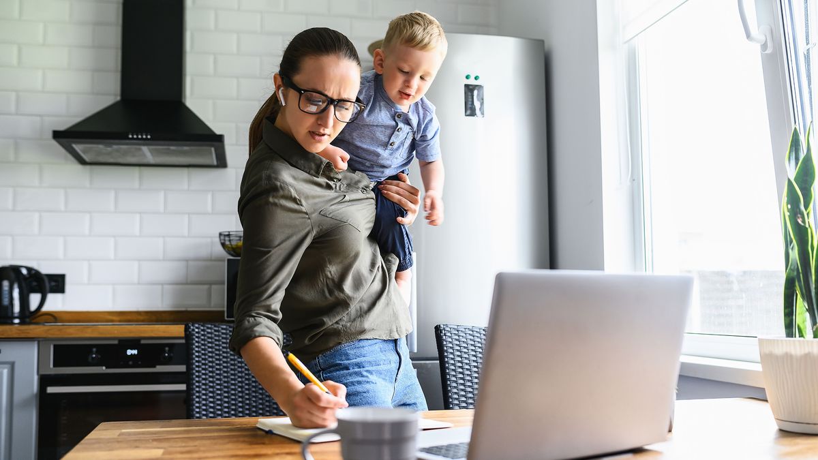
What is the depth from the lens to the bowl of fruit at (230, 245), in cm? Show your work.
Opposite edges: (233, 230), (233, 257)
True size parallel to the image plane ≈ 11.5 cm
Size in the image = 257 - 230 = 27 px
Focal length ≈ 720 px
Depth = focal length * true size / size in the image = 720 * 11.5 / 27 = 306.7 cm
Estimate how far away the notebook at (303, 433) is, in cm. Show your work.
Opposite edges: (256, 425), (452, 426)
True size parallel to the image plane ≈ 30.0 cm
Size in the image = sqrt((452 - 256)^2 + (426 - 425)^2) = 196 px
Depth = focal length * true size / size in the image = 720 * 30.0 / 196 = 110.2 cm
